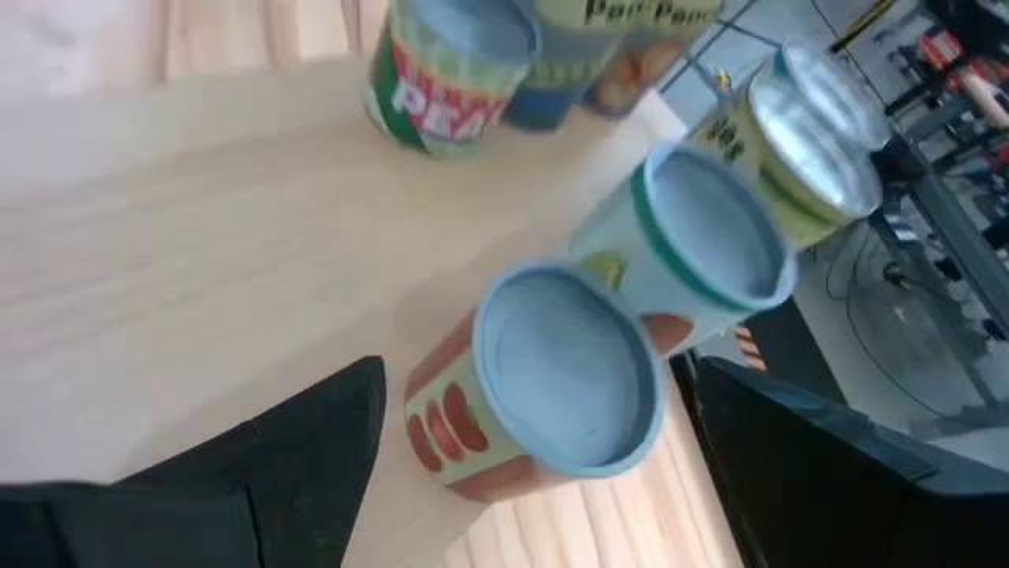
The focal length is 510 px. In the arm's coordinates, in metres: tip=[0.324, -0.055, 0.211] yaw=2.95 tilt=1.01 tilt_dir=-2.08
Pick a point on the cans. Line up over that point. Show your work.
Cans: pixel (551, 387)
Spot straight below the gripper: (485, 418)
Error right in the image ~ 0.020 m
Error up in the image ~ 0.012 m
Image right, in the arm's axes = (cos(yaw), sin(yaw)) = (cos(2.95), sin(2.95)) = (-0.982, 0.190)
Image up, in the arm's axes = (-sin(yaw), cos(yaw)) = (-0.190, -0.982)
Move = error right * image right + error up * image up = 0.020 * (-0.982, 0.190) + 0.012 * (-0.190, -0.982) = (-0.022, -0.008) m
Goal = tip + move = (0.324, -0.055) + (-0.022, -0.008) = (0.302, -0.063) m
Length of the move = sqrt((-0.022)**2 + (-0.008)**2) = 0.023 m
Lined up before the move (within 0.02 m)? 0.023 >= 0.02, so no
